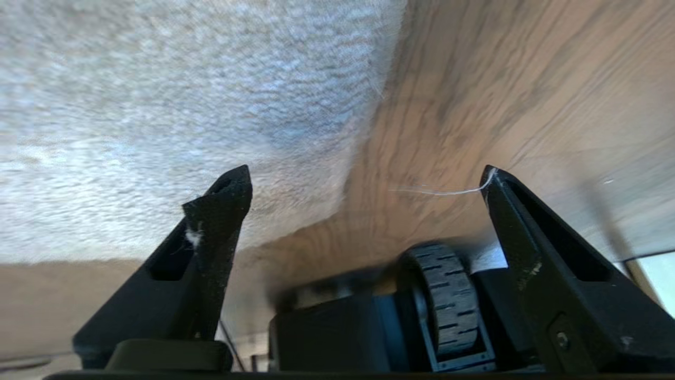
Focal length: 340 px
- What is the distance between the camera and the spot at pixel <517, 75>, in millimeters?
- 194mm
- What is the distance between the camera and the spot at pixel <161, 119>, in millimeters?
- 163mm
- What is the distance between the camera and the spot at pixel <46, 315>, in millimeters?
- 453mm
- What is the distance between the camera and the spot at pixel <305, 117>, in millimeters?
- 183mm
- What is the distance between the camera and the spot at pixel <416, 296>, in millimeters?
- 429mm
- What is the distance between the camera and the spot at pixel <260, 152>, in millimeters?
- 201mm
